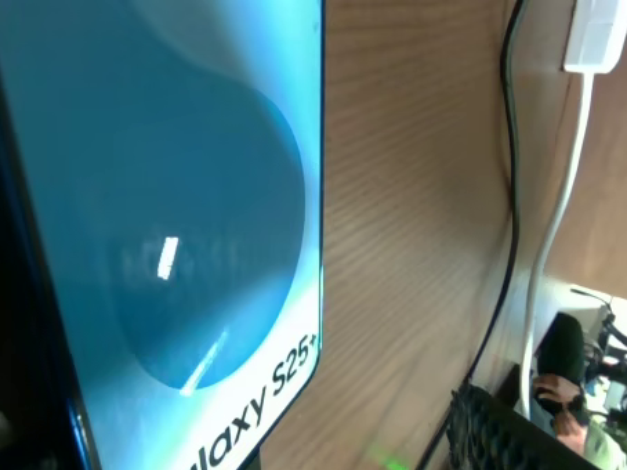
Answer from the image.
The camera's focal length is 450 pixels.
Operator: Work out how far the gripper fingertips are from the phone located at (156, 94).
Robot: Close to 6.6 cm.
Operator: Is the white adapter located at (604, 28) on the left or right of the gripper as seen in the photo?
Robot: I'd say right.
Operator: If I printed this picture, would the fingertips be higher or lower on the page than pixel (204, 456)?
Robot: In the picture, the fingertips appear higher than pixel (204, 456).
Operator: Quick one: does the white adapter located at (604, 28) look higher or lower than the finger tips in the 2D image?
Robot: The white adapter located at (604, 28) is higher in the 2D image.
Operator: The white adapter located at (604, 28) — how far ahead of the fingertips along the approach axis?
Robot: 23.9 cm in the pointing direction.
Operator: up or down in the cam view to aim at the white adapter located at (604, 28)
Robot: Move up in the image.
